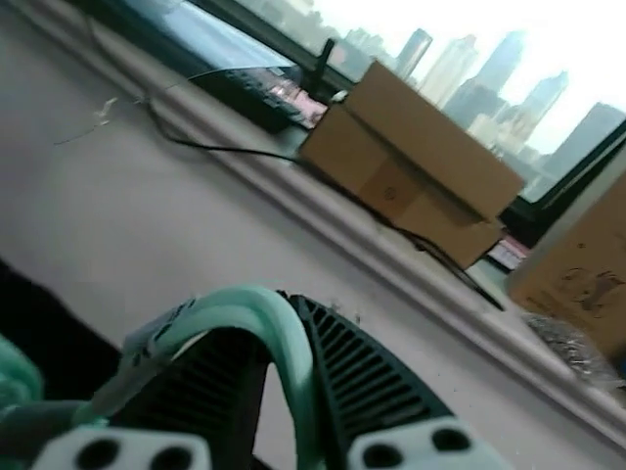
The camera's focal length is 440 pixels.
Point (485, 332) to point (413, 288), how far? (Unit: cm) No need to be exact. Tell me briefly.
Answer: Straight line: 7 centimeters.
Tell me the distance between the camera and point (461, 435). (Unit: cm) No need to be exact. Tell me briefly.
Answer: Somewhere near 8 centimeters.
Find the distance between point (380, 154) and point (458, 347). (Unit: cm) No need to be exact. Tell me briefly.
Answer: 17 centimeters
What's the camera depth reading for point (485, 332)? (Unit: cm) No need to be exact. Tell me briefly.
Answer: Close to 34 centimeters.
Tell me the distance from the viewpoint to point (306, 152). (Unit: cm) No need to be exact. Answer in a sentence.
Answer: It's 32 centimeters away.
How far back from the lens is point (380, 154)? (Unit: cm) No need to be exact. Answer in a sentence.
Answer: The depth is 32 centimeters.
